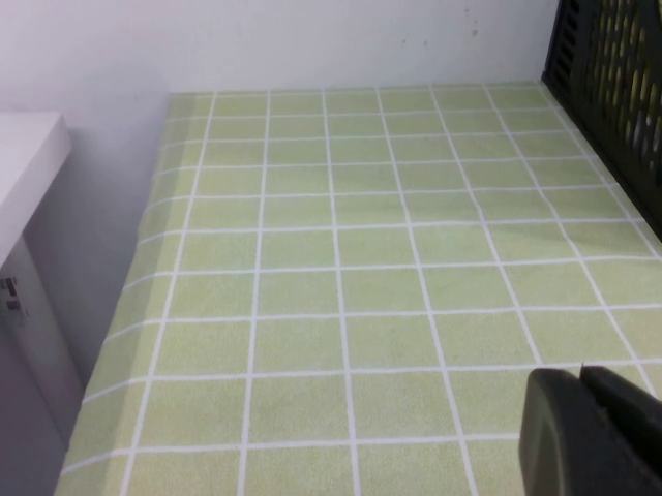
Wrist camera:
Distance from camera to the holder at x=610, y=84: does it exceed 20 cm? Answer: yes
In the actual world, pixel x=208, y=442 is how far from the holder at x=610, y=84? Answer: 38.9 cm
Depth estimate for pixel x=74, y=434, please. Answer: 29.7 cm
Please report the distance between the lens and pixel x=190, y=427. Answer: 29.4 cm
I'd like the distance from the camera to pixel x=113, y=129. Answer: 60.2 cm
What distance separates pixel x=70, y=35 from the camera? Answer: 54.4 cm
